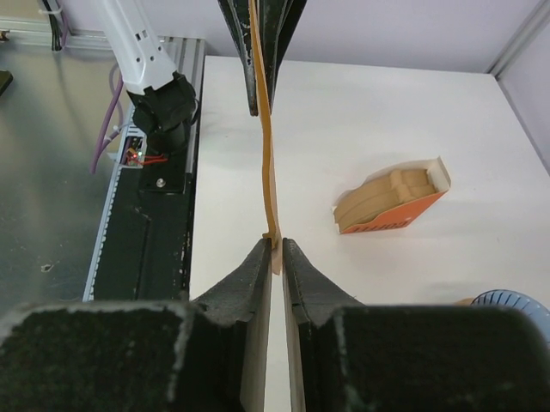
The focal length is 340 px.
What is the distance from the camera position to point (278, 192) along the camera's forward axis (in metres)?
0.581

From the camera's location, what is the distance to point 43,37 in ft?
2.280

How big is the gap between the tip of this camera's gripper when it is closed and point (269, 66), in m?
0.088

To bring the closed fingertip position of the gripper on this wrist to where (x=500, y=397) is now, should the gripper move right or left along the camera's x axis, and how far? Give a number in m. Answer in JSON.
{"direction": "right", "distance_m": 0.020}

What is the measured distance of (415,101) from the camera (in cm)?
74.6

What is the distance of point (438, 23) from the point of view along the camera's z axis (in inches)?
29.57

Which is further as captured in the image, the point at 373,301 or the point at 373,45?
the point at 373,45

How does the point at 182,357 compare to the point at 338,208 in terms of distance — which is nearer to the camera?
the point at 182,357

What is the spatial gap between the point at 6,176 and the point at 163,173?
0.244m

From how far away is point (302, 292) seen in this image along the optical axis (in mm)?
87

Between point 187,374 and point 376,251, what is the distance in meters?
0.538

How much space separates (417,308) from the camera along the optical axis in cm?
3.4

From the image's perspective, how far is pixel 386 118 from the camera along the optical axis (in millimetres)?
707

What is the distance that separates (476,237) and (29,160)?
77.2 centimetres

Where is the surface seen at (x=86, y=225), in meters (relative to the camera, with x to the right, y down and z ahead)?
(-0.292, 0.026, 0.506)

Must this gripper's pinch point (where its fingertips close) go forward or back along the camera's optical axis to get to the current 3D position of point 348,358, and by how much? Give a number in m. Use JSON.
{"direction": "back", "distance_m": 0.112}

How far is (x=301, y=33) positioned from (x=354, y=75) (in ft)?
0.516

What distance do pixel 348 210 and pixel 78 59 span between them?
0.625 metres

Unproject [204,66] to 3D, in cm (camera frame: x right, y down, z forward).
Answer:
(-15.9, -30.4, 71.9)

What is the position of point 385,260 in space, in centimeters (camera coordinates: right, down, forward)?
(17.2, 8.5, 54.1)

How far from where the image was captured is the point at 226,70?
0.718 m

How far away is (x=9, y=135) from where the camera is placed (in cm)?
56.9

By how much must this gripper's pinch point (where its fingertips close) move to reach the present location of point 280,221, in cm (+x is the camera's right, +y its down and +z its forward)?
(0.4, 0.6, 40.4)

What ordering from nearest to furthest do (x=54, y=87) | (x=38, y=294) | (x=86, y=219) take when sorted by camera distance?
(x=38, y=294) < (x=86, y=219) < (x=54, y=87)

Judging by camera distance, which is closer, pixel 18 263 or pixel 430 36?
pixel 18 263

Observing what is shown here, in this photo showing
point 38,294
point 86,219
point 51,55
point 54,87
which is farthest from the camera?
point 51,55

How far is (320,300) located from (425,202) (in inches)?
18.02
